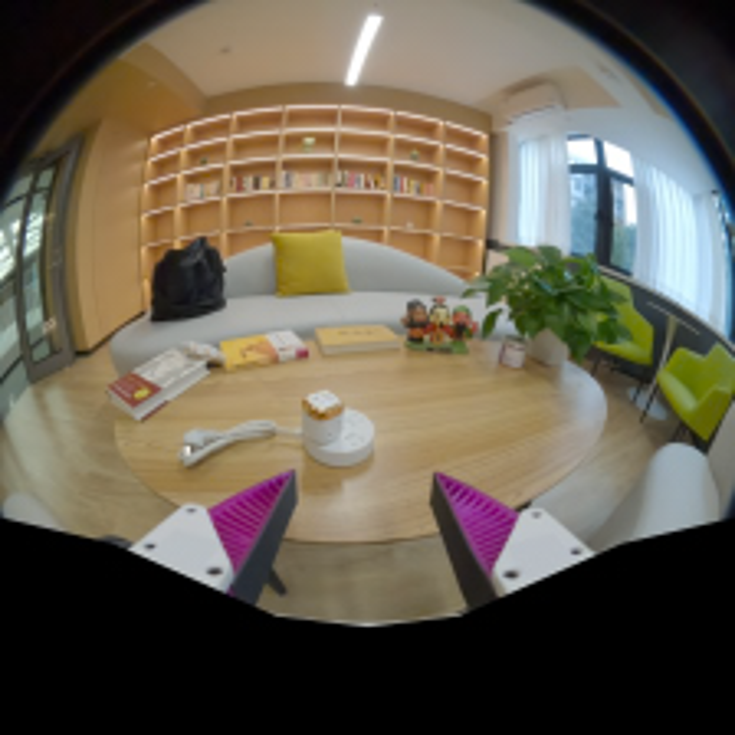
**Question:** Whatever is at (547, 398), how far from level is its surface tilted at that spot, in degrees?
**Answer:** 0°.

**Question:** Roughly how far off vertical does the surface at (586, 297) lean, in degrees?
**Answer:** 46°.

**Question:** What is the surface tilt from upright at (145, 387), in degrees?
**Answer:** 88°.

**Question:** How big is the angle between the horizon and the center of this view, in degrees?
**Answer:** 26°.

